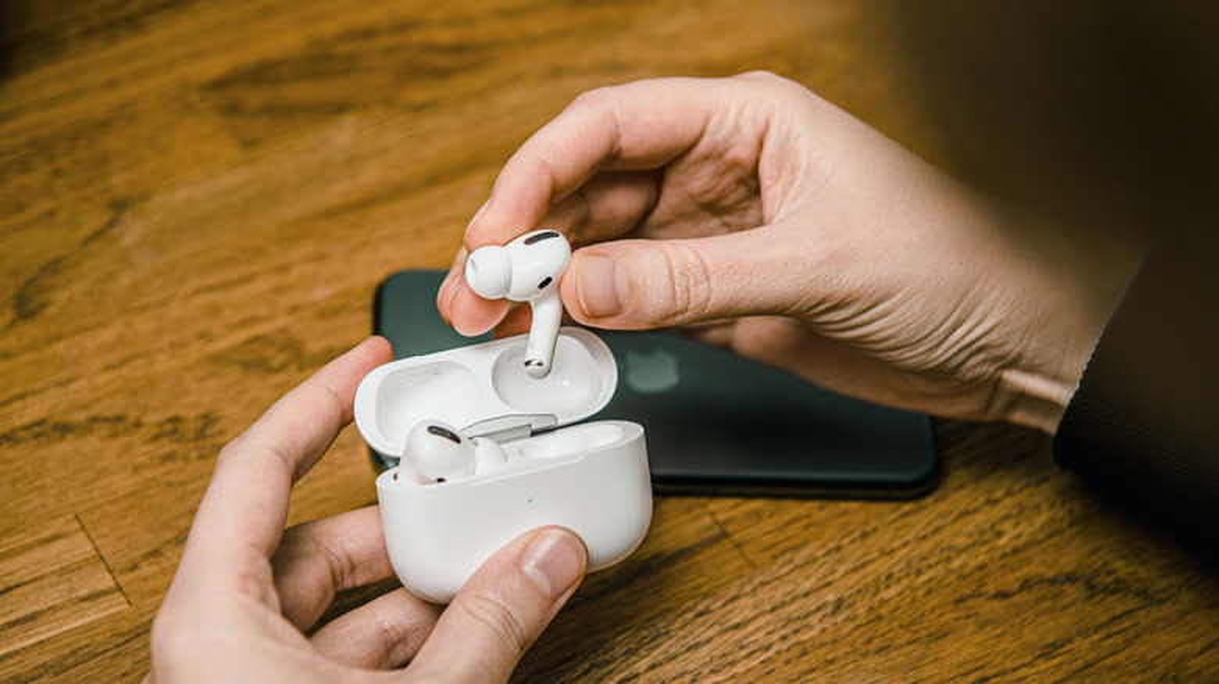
Could you tell me the width of the white earbud @ x=525, y=285? Use cm. Digits only.

2.0

How wide must the gripper open to fit around the charging case @ x=530, y=469? Use cm. Digits only.

5.6

how long the white earbud @ x=525, y=285 is? Use cm. Digits only.

3.0

